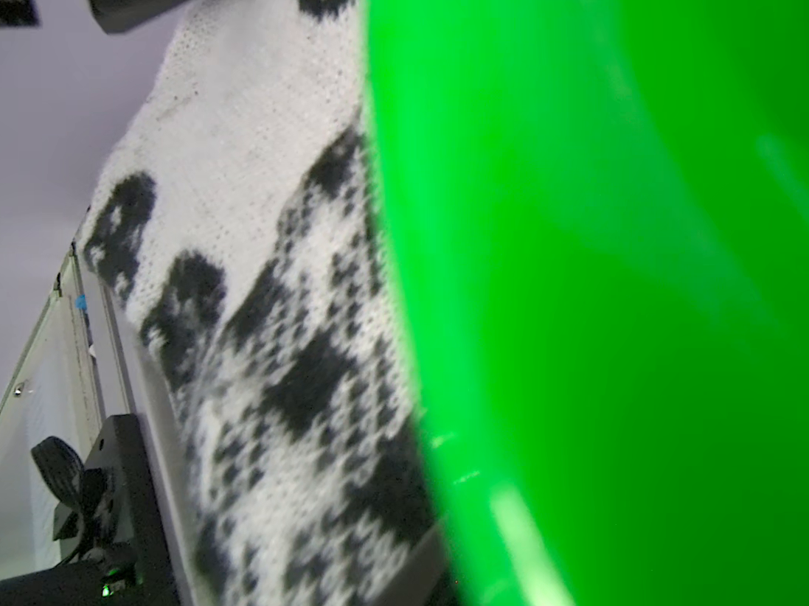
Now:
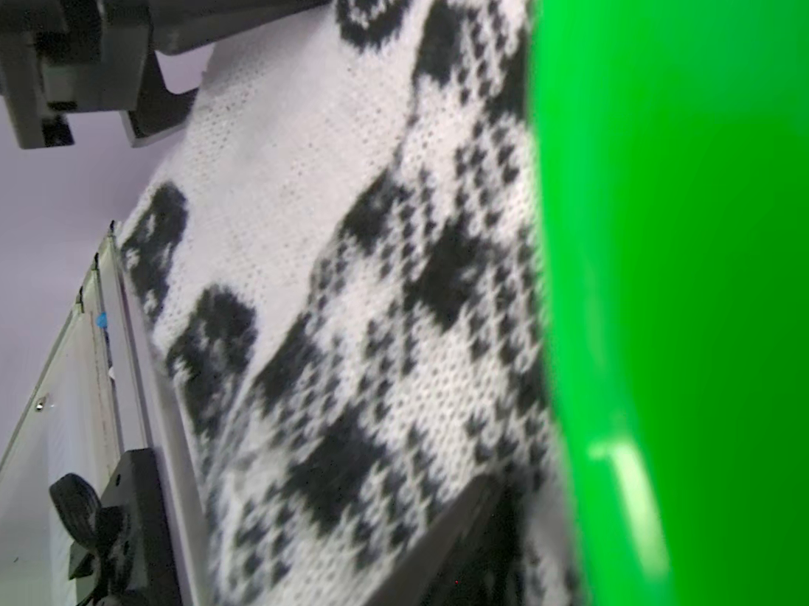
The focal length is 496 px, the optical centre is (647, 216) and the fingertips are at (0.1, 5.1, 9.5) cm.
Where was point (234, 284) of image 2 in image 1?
[203, 247]
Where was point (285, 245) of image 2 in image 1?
[250, 204]
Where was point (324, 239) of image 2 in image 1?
[289, 192]
